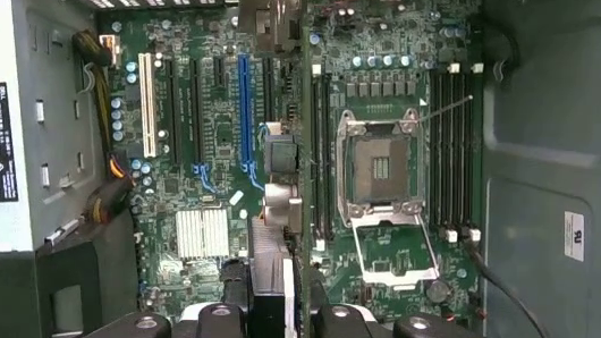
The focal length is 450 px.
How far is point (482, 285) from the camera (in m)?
0.399
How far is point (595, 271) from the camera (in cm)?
26.7
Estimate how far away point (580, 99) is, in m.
0.274
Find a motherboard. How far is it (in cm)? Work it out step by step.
Position in the image: (208, 107)
Edge pixels: (120, 157), (480, 146)
Size in the image = √((480 − 120)² + (157 − 146)²) = 360 px
Physical size ≈ 31.2 cm
Depth = focal length × physical size ÷ size in the image = 450 × 31.2 ÷ 360 = 39.0 cm
